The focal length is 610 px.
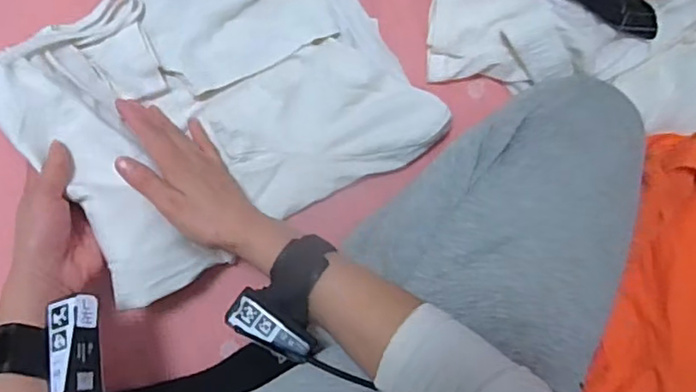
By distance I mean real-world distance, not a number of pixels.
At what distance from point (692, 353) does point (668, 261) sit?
0.086 m

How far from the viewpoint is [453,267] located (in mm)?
479

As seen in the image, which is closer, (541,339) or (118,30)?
(541,339)

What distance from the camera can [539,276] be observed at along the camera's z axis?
1.552ft

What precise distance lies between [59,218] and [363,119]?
269mm

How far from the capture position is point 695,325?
57.1 centimetres

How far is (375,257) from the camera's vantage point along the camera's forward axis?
51.6 cm

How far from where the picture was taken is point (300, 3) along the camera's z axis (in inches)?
22.67

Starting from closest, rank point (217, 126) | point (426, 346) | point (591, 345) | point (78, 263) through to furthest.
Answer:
point (426, 346) < point (78, 263) < point (591, 345) < point (217, 126)

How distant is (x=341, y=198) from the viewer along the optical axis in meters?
0.615

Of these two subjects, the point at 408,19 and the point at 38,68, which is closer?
the point at 38,68

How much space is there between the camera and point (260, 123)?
55.9 centimetres

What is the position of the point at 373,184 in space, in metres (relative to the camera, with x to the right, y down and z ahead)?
(0.023, -0.009, 0.608)

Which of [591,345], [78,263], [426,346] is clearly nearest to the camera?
[426,346]

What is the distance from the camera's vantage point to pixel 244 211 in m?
0.480

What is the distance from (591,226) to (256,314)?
0.258 meters

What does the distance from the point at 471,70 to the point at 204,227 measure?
29.7cm

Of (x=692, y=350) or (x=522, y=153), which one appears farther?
(x=692, y=350)

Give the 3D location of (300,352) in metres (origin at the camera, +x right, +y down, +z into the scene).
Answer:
(-0.036, 0.117, 0.445)

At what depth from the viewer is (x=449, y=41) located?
0.590 metres

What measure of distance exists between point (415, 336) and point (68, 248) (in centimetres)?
26.5

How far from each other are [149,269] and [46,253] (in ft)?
0.249

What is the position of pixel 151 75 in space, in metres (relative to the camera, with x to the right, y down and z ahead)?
(-0.170, -0.103, 0.525)
